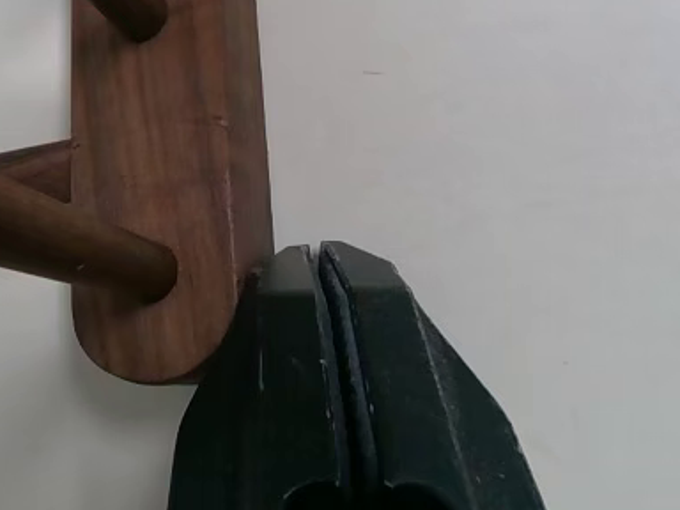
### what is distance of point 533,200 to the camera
In this image, the depth of point 533,200 is roughly 10.2 cm.

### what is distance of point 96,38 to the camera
In this image, the depth of point 96,38 is roughly 10.2 cm.

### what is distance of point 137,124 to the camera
In this image, the depth of point 137,124 is roughly 9.9 cm.

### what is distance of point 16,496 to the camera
In this image, the depth of point 16,496 is roughly 10.4 cm.

